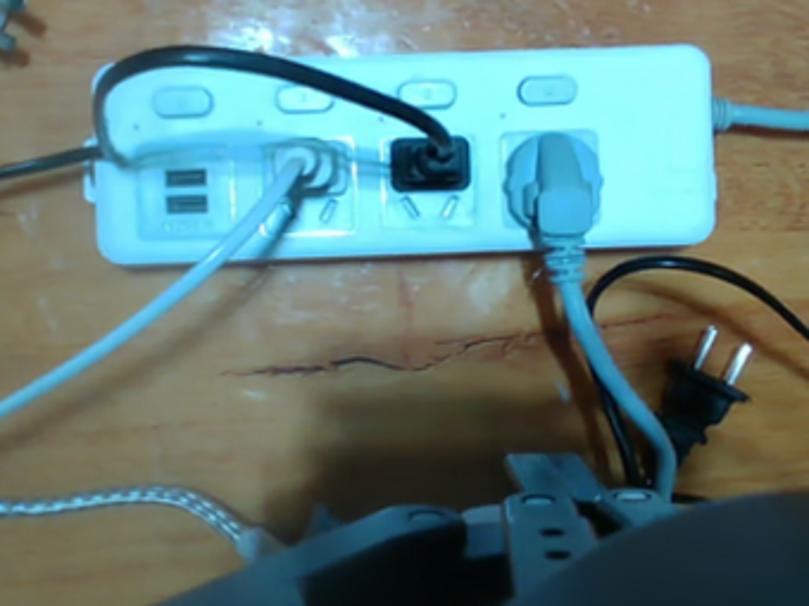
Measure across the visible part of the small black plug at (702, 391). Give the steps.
True size ≈ 2.4 cm
Opposite edges: (674, 365), (724, 411)
Size in the image = sqrt((724 - 674)^2 + (411 - 365)^2) = 68 px
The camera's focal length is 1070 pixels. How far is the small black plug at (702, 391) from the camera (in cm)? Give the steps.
Depth = focal length * true size / size in the image = 1070 * 2.4 / 68 = 37.8 cm
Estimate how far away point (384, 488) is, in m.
0.399
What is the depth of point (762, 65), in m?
0.407
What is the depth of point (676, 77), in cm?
37.3
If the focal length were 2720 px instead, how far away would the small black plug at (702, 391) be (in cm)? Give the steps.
Depth = focal length * true size / size in the image = 2720 * 2.4 / 68 = 96.0 cm
